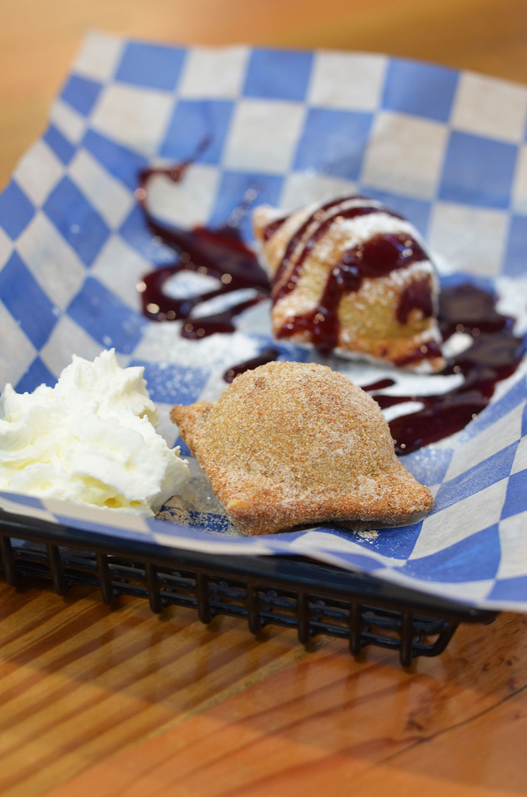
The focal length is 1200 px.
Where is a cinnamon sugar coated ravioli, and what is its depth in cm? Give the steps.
Position in the image: (299, 450)
Endpoints: (173, 412), (428, 491)
Span in pixels = √((428 - 173)² + (491 - 412)²) = 267 px
Physical span ≈ 6.2 cm
Distance = focal length · physical span / span in pixels = 1200 · 6.2 / 267 = 27.9 cm
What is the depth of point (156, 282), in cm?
38.6
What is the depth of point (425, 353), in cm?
35.0
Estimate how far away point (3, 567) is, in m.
0.260
